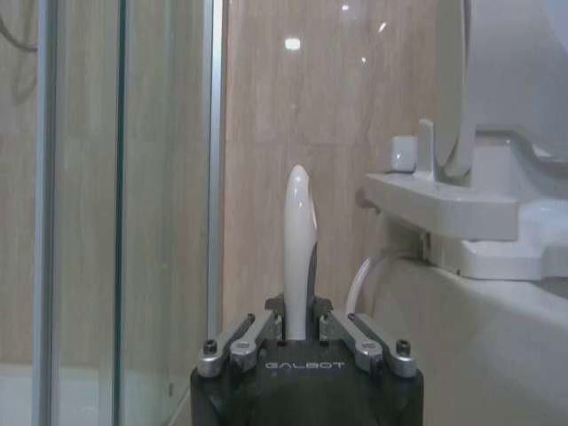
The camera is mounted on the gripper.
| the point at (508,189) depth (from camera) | 0.382 m |
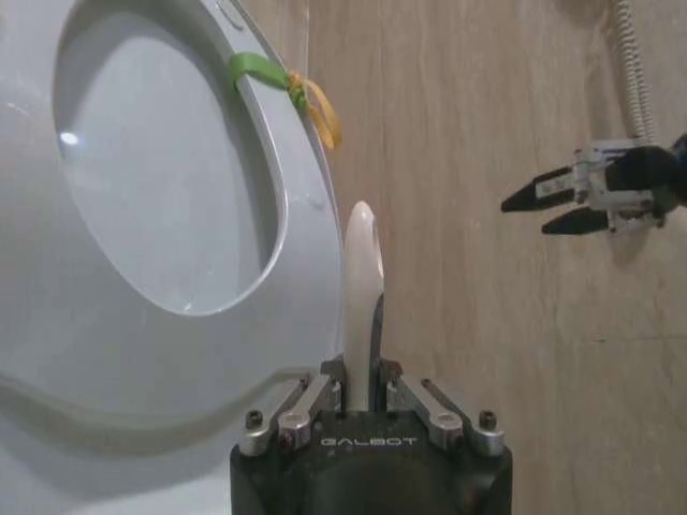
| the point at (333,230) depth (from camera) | 0.423 m |
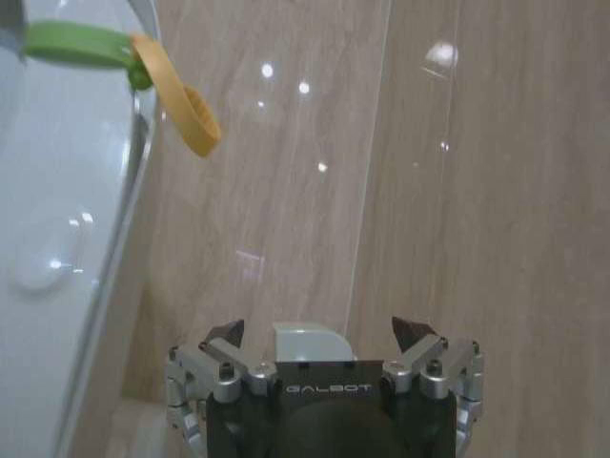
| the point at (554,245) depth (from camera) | 0.253 m |
